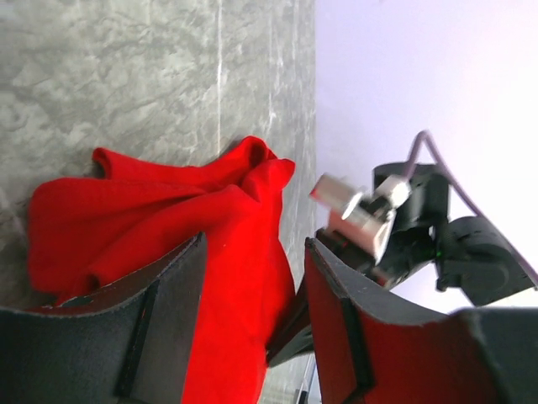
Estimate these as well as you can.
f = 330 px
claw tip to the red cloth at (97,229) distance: 64 mm
